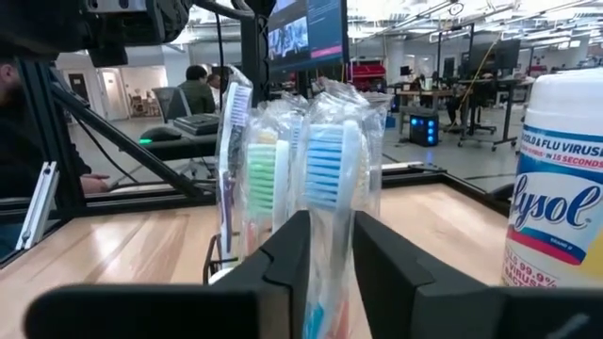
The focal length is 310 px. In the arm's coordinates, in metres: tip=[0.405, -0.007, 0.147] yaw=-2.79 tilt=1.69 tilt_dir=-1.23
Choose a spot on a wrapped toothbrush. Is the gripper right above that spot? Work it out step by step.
Wrapped toothbrush: pixel (329, 184)
Going straight down, the gripper lands at: (330, 222)
Error right in the picture ≈ -0.001 m
Error up in the picture ≈ -0.002 m
Picture right, in the arm's axes = (cos(yaw), sin(yaw)) = (cos(-2.79), sin(-2.79)) = (-0.939, -0.344)
Picture up, in the arm's axes = (-sin(yaw), cos(yaw)) = (0.344, -0.939)
Move = error right · picture right + error up · picture up = -0.001 · (-0.939, -0.344) + (-0.002) · (0.344, -0.939) = (0.000, 0.002) m
Goal = tip + move = (0.405, -0.007) + (0.000, 0.002) = (0.405, -0.005) m
Distance to move = √(0.000² + 0.002²) = 0.002 m
Lined up (within 0.02 m)? 0.002 < 0.02, so yes
